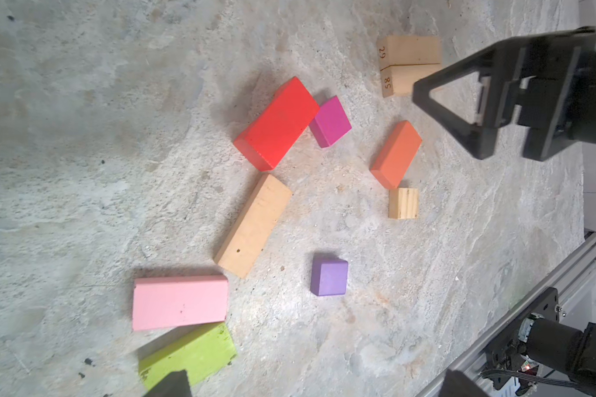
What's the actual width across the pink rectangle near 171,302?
about 3.1 centimeters
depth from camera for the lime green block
about 21.1 centimeters
